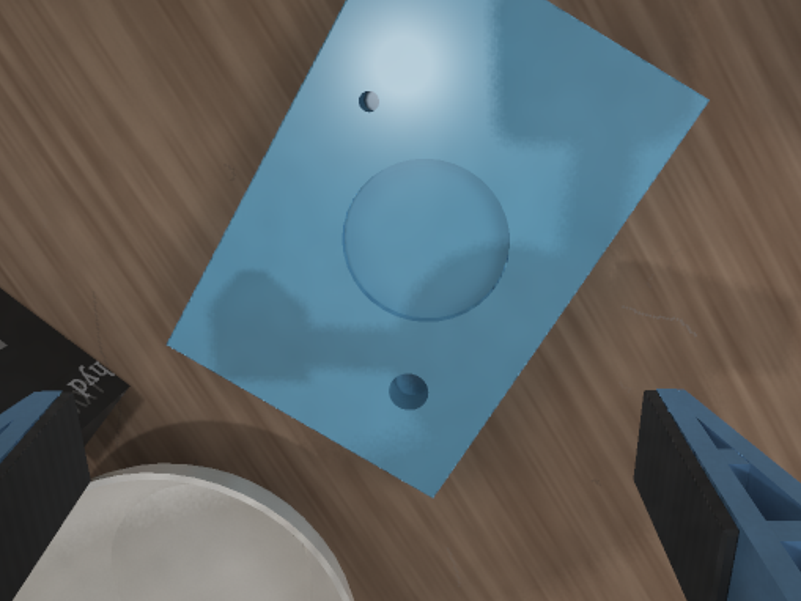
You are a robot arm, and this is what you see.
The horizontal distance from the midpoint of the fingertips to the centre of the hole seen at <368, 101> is 5.2 cm.
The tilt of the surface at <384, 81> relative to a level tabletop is 0°.
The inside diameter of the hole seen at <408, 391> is 1.1 cm.
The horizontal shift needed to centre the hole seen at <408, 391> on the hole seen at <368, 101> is 8.2 cm.
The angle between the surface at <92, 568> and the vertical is 47°.
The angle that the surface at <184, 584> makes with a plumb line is 90°.
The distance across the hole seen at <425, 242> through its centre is 4.5 cm.
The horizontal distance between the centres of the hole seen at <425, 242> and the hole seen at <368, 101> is 4.0 cm.
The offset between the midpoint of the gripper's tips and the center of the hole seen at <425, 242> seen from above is 1.5 cm.
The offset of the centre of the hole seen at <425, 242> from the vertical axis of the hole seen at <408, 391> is 4.4 cm.
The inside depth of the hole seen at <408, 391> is 1.0 cm.
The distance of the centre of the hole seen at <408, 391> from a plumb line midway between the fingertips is 2.9 cm.
